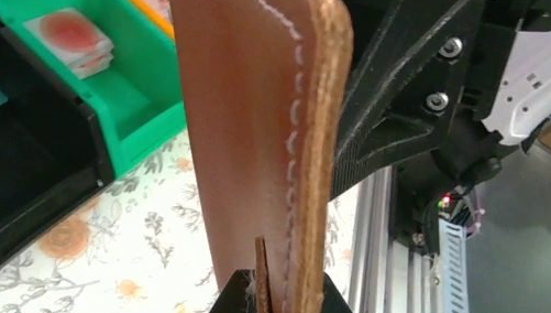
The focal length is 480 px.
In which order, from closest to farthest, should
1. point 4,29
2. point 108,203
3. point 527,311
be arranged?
point 4,29, point 108,203, point 527,311

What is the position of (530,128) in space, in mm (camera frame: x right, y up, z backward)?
(268, 30, -497)

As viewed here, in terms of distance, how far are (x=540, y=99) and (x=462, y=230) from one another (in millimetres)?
230

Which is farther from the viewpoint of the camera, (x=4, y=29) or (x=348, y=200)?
(x=348, y=200)

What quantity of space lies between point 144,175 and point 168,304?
0.122m

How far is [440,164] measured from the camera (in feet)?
1.880

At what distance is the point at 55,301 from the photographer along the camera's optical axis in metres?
0.355

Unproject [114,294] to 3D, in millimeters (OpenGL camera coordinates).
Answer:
(-126, -108, -379)

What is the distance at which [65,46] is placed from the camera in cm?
43.4

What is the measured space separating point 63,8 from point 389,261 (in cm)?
43.8

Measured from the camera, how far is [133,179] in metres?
0.442

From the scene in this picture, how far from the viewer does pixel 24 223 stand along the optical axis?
0.333 metres

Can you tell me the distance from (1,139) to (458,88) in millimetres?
378

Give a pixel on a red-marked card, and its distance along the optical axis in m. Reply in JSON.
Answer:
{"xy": [69, 39], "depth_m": 0.441}

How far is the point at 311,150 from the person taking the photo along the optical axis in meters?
0.057

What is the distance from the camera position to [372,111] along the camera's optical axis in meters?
0.129

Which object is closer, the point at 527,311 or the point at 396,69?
the point at 396,69

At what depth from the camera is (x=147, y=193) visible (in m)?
0.442

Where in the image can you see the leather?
(257,105)
